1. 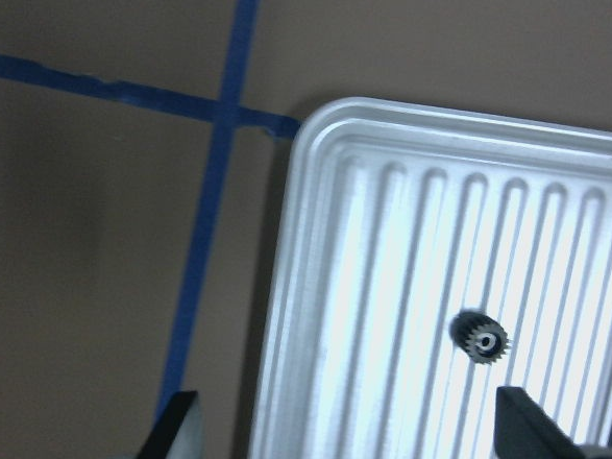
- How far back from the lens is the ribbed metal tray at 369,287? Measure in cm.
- 22.1 cm
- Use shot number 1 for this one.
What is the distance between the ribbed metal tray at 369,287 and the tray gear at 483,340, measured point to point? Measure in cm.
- 6.2 cm
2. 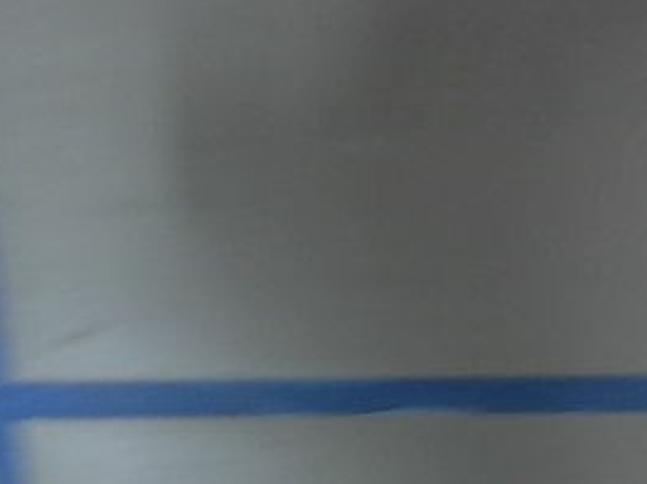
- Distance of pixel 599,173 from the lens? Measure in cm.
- 25.8 cm
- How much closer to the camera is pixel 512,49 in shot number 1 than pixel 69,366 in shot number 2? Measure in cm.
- 4.7 cm
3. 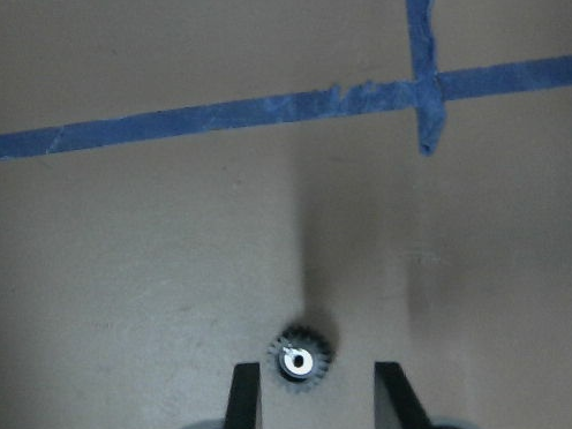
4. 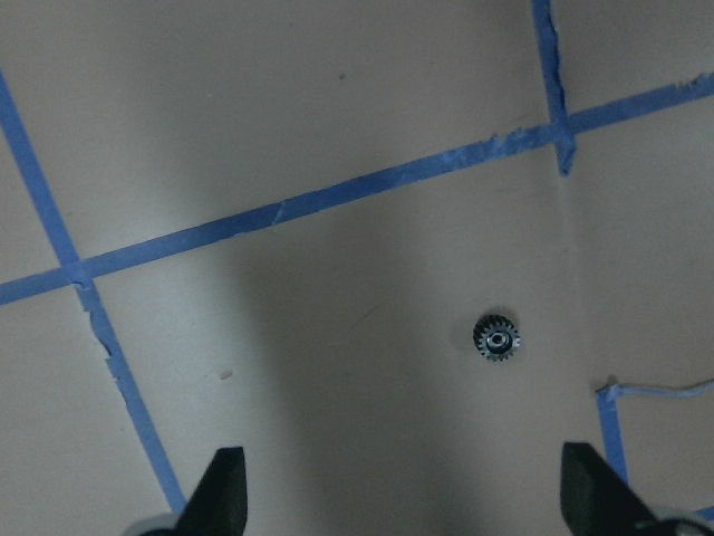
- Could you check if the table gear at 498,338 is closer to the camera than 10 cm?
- no
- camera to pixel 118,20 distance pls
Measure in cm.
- 21.1 cm
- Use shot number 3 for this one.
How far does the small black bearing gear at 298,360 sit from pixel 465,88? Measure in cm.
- 11.2 cm
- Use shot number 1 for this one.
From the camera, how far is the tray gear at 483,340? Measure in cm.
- 23.0 cm
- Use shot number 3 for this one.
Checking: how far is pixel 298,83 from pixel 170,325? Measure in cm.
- 10.1 cm
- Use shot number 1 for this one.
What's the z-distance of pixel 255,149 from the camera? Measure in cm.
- 21.0 cm
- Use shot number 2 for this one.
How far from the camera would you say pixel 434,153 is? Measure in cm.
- 25.4 cm
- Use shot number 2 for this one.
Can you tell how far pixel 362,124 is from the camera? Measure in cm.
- 25.0 cm
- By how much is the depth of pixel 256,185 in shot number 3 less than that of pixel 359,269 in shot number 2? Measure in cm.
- 6.9 cm
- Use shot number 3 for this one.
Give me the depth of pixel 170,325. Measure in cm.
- 20.1 cm
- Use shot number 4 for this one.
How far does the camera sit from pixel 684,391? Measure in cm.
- 26.5 cm
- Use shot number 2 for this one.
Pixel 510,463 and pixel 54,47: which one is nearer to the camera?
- pixel 54,47
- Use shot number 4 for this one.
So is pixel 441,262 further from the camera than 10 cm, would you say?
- yes
